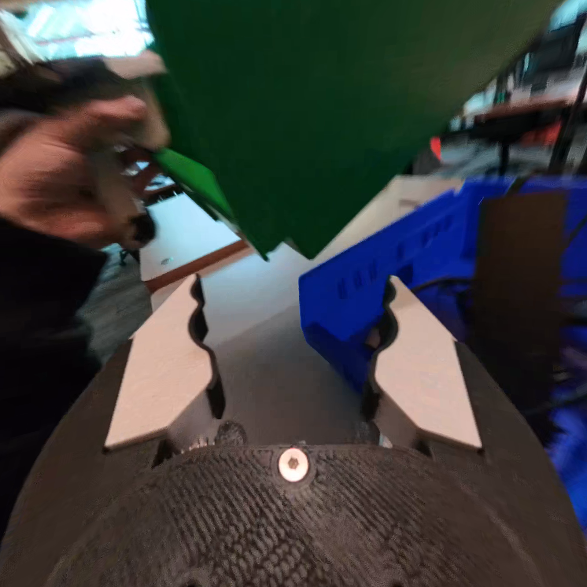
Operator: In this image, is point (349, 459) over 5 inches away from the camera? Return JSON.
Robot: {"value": false}
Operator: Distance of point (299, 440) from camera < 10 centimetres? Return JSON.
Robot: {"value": false}
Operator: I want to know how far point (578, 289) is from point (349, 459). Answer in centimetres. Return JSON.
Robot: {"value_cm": 36.4}
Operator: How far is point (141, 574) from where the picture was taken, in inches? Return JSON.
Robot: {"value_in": 1.5}
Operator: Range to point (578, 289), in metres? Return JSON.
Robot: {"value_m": 0.263}
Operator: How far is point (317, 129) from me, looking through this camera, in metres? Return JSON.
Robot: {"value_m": 0.088}
